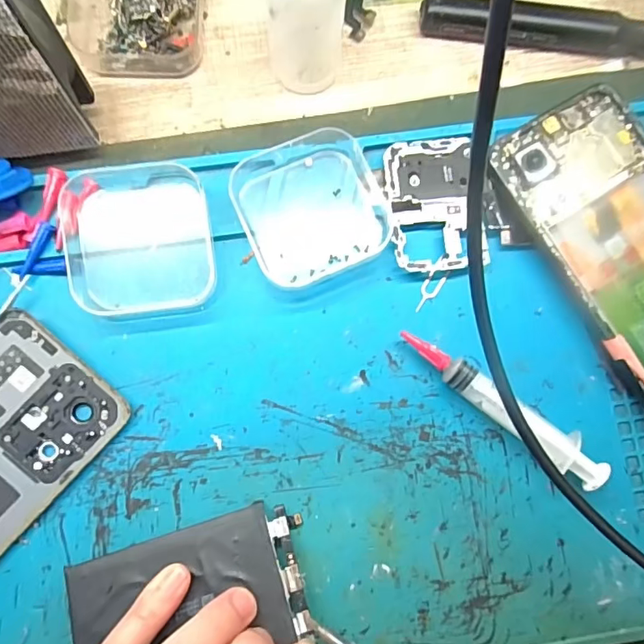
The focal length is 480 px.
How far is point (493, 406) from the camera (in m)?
0.210
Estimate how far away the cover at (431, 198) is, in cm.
23.2
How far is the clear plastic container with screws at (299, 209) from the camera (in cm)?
22.5
